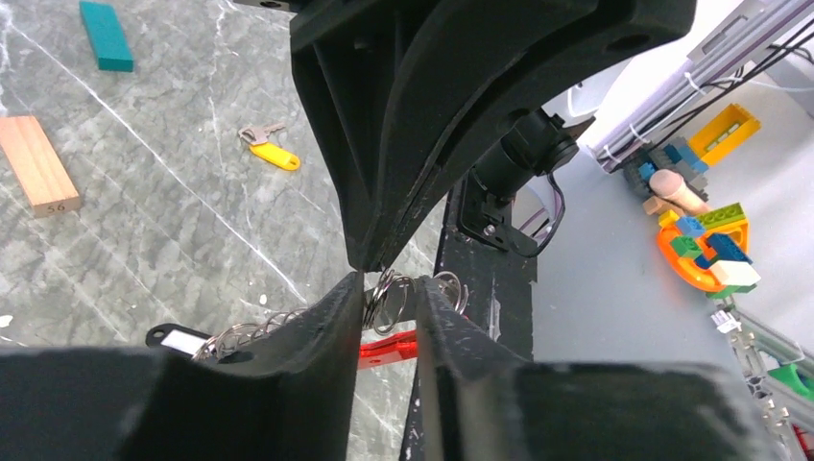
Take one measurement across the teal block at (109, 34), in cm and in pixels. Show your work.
Actual span ≈ 3.0 cm
Edges: (89, 42), (123, 30)
Span in pixels = sqrt((123 - 89)^2 + (42 - 30)^2) = 36 px
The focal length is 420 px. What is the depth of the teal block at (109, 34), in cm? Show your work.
Distance = focal length * actual span / span in pixels = 420 * 3.0 / 36 = 35.0 cm
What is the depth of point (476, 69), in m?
0.08
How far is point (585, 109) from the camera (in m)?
0.39
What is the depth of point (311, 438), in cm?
7.4
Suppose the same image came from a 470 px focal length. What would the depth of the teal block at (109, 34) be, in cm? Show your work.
Distance = focal length * actual span / span in pixels = 470 * 3.0 / 36 = 39.2 cm
